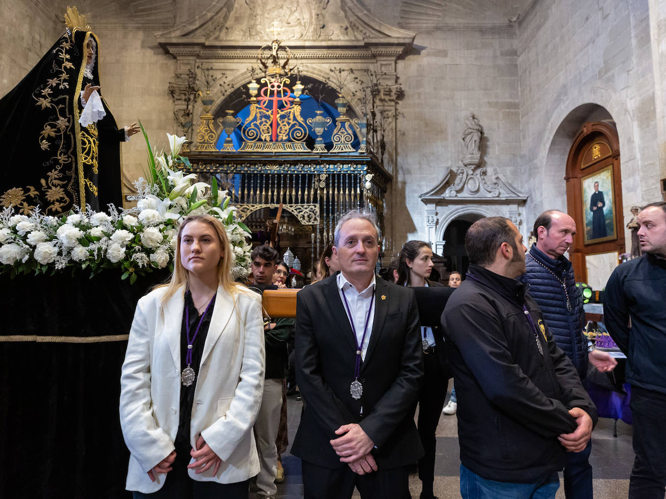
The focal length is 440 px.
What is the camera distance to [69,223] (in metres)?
2.15

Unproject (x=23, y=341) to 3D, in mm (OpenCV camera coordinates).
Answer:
(-1582, 472, 2217)

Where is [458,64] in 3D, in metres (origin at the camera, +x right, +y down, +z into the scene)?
(3.25, -4.82, 11.49)

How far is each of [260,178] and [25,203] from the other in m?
6.85

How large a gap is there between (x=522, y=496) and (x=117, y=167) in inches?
130

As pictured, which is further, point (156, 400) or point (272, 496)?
point (272, 496)

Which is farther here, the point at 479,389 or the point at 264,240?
the point at 264,240

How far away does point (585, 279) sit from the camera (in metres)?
9.33

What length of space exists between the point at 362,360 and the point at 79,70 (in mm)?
2702

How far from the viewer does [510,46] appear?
11.5m

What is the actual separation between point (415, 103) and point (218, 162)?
549 cm

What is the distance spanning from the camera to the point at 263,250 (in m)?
3.33

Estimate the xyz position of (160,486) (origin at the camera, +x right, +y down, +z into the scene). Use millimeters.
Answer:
(-687, 944, 1732)

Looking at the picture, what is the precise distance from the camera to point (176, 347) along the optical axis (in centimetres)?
180

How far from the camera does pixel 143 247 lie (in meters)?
2.20

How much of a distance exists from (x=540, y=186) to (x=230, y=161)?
6.92 metres

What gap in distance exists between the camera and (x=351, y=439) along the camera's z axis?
1695 mm

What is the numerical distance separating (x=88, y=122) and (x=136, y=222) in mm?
1094

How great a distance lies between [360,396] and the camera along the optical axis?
1831 millimetres

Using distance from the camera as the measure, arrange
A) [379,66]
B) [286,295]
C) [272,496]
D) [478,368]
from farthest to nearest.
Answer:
[379,66], [272,496], [286,295], [478,368]

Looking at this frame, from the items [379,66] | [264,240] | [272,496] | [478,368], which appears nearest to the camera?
[478,368]

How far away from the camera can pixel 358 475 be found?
1800 mm
